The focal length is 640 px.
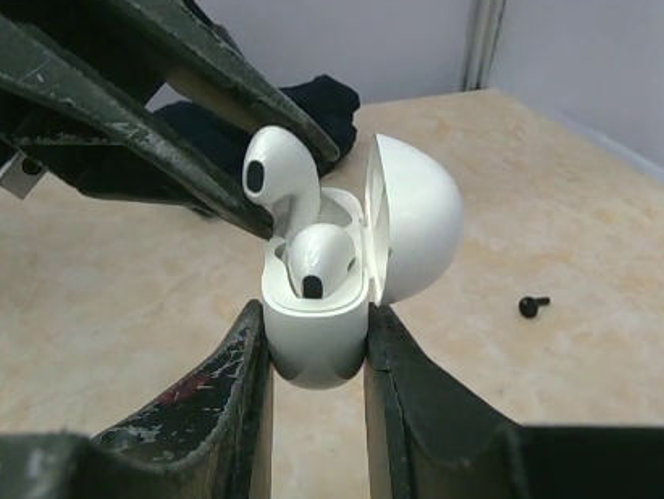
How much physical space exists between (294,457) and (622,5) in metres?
0.635

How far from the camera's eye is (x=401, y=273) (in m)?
0.115

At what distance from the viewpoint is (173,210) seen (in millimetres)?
594

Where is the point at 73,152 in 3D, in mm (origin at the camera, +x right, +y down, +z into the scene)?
(-69, -26, 170)

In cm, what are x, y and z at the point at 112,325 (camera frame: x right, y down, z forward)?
(-15.9, 5.5, 46.3)

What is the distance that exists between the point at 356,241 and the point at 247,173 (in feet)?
0.083

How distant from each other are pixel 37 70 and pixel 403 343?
0.089 m

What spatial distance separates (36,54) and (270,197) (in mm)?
55

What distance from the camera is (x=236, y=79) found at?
12.9 cm

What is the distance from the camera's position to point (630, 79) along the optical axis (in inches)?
28.55

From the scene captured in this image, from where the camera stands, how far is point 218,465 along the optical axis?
0.226 feet

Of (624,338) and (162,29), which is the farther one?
(624,338)

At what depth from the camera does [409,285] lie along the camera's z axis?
0.118 m

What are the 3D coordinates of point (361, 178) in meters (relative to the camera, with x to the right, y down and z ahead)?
(0.031, -0.075, 0.662)

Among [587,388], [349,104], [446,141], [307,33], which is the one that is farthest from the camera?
[307,33]

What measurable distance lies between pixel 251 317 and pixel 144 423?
0.177ft

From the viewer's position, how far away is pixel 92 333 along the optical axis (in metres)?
0.456

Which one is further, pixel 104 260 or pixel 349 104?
pixel 349 104

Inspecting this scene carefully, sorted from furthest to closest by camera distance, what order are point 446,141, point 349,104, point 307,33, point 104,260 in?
point 307,33, point 446,141, point 349,104, point 104,260

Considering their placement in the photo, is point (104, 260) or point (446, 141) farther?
point (446, 141)

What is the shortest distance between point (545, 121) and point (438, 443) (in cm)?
81.5

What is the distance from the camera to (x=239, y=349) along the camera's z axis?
113mm

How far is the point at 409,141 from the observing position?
0.747m
